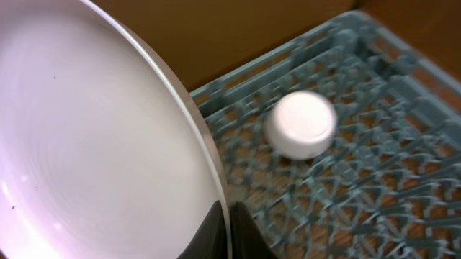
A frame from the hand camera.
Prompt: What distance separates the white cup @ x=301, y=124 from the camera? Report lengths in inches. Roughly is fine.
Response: approx. 15 inches

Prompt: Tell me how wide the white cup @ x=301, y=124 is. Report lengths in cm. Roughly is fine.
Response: approx. 12 centimetres

